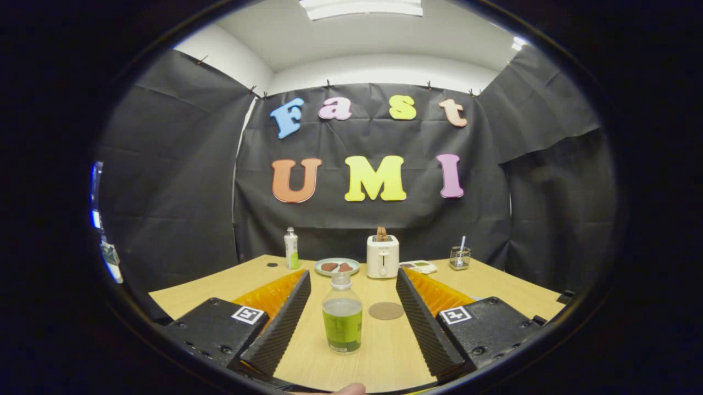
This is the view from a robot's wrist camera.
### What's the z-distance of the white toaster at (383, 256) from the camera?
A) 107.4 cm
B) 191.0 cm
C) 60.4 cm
C

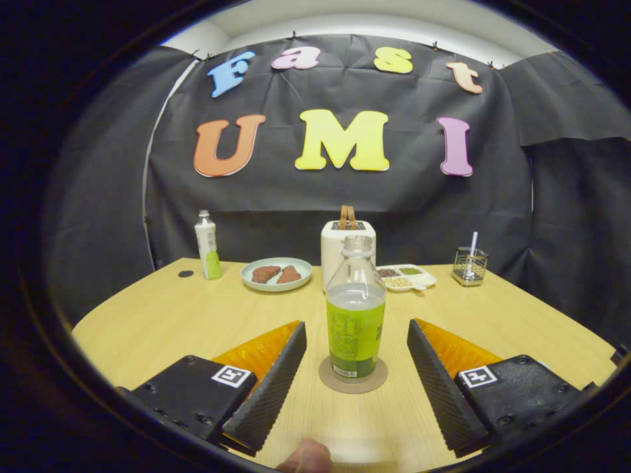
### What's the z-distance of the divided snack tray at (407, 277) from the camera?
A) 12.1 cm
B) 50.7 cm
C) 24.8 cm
B

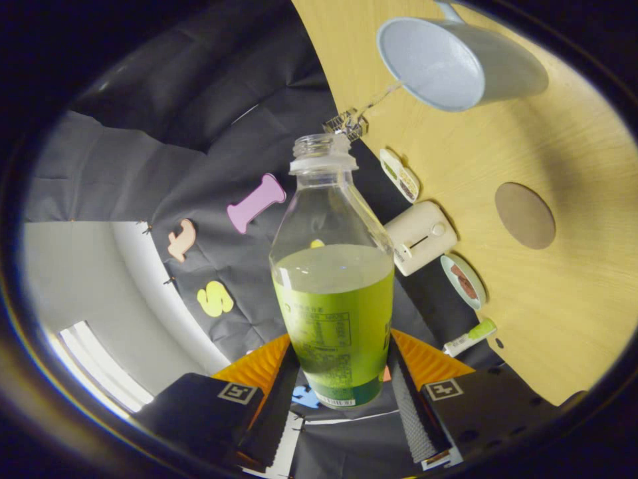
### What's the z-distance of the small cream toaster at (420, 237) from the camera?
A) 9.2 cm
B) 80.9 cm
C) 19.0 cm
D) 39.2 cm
D

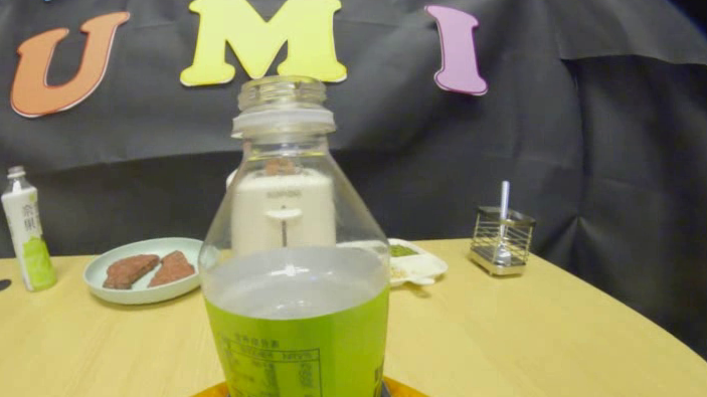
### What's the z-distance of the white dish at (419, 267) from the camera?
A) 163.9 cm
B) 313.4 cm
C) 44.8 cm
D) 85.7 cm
C

